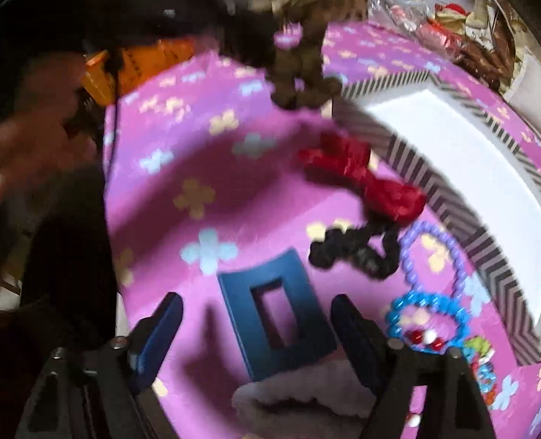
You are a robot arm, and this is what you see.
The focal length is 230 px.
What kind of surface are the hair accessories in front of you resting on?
A pink-purple floral cloth
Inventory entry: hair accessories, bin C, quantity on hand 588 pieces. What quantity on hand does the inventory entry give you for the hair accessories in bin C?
The entry lists 588 pieces on hand.
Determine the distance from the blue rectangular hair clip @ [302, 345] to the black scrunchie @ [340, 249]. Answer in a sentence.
Between the blue rectangular hair clip @ [302, 345] and the black scrunchie @ [340, 249], the distance is 64 millimeters.
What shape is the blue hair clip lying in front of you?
A hollow rectangle
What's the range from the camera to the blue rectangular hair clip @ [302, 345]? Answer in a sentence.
The camera is separated from the blue rectangular hair clip @ [302, 345] by 113 millimeters.
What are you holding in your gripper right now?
Nothing is held; the two black fingers at the bottom of the view are open.
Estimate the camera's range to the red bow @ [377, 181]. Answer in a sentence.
Seen from the camera, the red bow @ [377, 181] lies at a depth of 149 millimeters.
